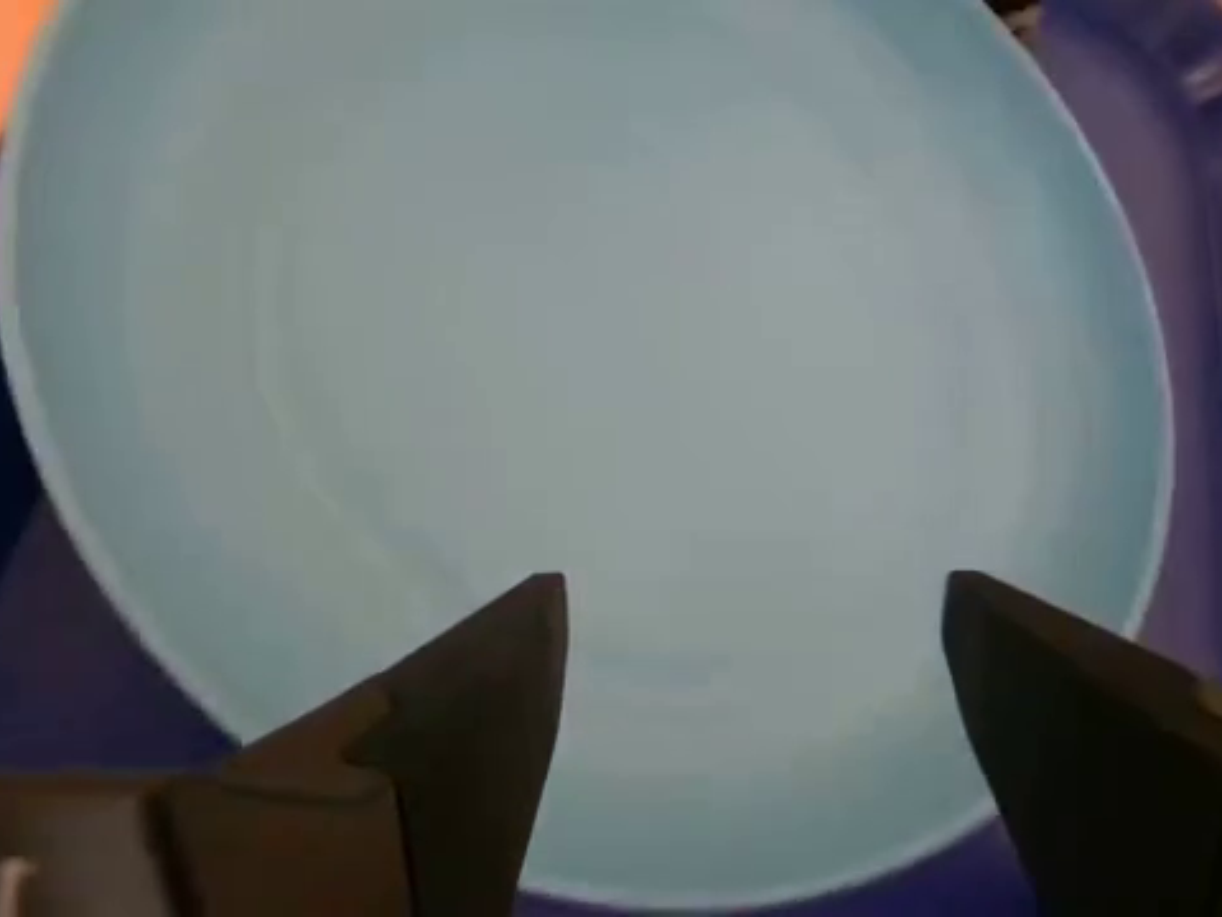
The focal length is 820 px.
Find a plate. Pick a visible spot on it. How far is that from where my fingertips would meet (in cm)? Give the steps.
Where the fingertips would meet: pixel (752, 602), depth ≈ 10.9 cm
Plate: pixel (627, 294), depth ≈ 20.6 cm
Forward = object depth - fingertip depth = 20.6 - 10.9 = 9.7 cm
Right of the fingertips ≈ -2.2 cm
Down from the fingertips ≈ -6.1 cm
Straight-line distance = √(forward² + right² + down²) = √(9.7² + (-2.2)² + (-6.1)²) = 11.7 cm
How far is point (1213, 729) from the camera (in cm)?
6.3
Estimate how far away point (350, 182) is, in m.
0.18
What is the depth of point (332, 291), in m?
0.18
